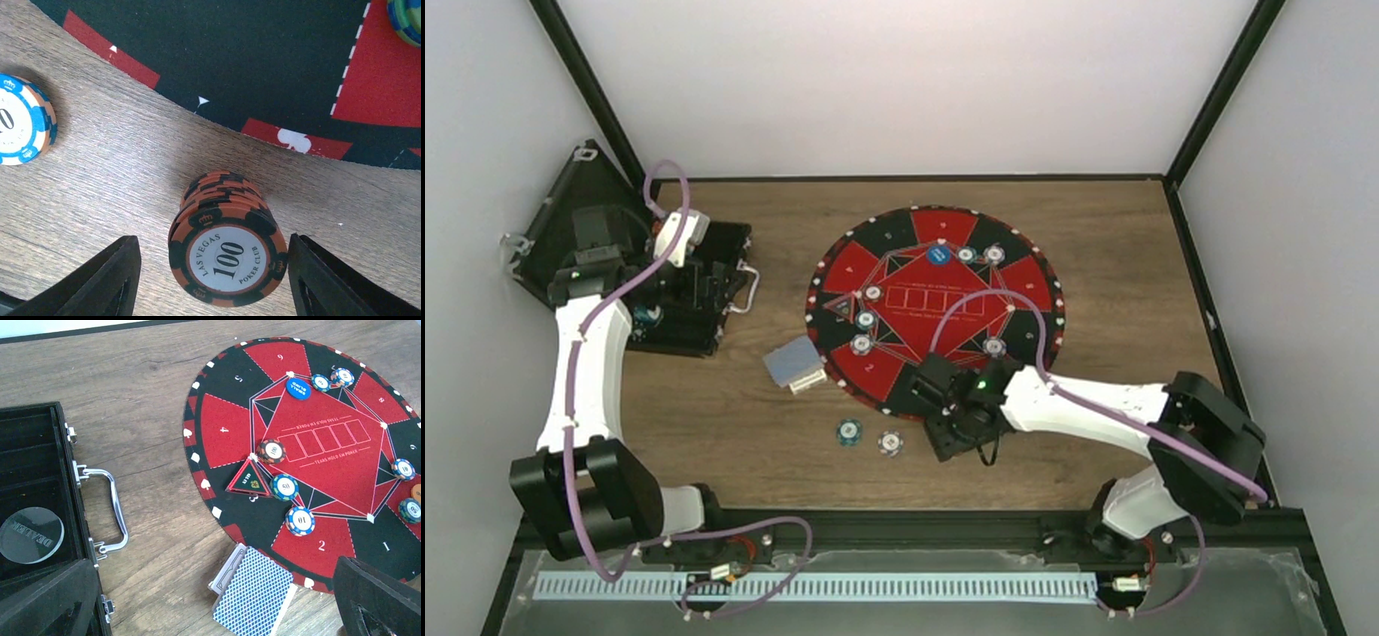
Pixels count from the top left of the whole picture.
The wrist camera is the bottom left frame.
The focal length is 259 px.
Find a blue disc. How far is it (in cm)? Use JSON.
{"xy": [299, 388], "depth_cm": 46.9}
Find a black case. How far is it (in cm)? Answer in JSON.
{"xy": [39, 465], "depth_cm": 31.0}
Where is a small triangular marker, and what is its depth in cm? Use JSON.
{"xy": [250, 478], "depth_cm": 37.1}
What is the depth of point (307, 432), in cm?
43.7
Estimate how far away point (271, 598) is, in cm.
28.0
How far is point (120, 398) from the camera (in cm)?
38.3
